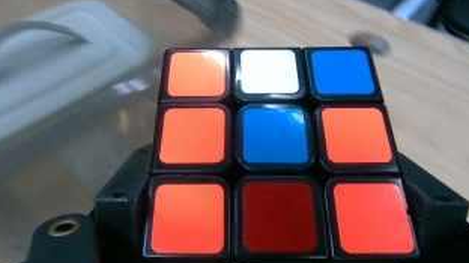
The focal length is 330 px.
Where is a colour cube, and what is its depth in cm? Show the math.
Position in the image: (278, 211)
Edge pixels: (151, 167), (399, 167)
Size in pixels = 399 − 151 = 248 px
True size ≈ 5.8 cm
Depth = focal length × true size / size in pixels = 330 × 5.8 / 248 = 7.7 cm
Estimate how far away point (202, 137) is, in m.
0.08
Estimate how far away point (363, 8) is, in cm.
45.5
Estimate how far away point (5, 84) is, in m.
0.35
